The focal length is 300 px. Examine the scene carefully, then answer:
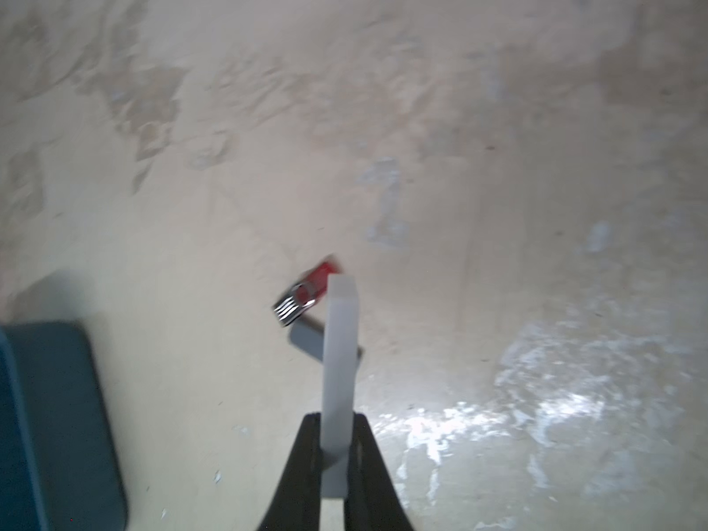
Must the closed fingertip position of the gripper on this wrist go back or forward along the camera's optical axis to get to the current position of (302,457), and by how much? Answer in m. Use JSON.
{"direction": "back", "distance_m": 0.022}

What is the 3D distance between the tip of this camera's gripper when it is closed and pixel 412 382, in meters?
0.116

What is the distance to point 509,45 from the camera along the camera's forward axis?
0.179m

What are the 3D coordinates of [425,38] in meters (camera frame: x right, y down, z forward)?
(0.045, -0.136, 0.194)

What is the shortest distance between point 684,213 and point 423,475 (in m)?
0.197

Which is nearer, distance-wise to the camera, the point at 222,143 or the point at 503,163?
the point at 503,163

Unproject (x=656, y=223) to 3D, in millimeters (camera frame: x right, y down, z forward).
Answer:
(152, -20, 161)

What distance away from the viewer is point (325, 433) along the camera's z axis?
77 mm

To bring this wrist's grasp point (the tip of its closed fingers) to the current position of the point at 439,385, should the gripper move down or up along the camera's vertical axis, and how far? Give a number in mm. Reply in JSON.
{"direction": "down", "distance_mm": 21}

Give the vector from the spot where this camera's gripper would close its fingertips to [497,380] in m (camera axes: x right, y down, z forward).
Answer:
(0.091, 0.014, 0.090)

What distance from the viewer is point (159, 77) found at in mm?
269

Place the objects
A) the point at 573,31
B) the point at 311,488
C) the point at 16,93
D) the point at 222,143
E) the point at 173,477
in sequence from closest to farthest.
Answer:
the point at 311,488, the point at 573,31, the point at 222,143, the point at 173,477, the point at 16,93

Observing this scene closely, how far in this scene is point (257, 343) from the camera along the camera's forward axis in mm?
239

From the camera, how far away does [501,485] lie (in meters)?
0.185

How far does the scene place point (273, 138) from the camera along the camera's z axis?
23.1 cm

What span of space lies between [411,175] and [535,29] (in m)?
0.099

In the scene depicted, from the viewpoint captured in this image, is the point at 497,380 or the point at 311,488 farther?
the point at 497,380

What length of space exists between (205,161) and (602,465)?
33.3 centimetres

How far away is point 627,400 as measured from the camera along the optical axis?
0.546 feet

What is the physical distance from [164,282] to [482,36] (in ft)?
1.006

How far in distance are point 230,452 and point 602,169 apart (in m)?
0.319

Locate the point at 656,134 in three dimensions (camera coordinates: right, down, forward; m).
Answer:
(0.152, -0.062, 0.160)

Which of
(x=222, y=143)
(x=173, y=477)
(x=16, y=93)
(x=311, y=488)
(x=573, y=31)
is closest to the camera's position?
(x=311, y=488)

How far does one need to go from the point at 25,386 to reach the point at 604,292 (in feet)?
1.395

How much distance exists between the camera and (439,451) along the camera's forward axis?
0.196 m

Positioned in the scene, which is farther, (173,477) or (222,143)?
(173,477)

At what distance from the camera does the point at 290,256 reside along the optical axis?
0.747 ft
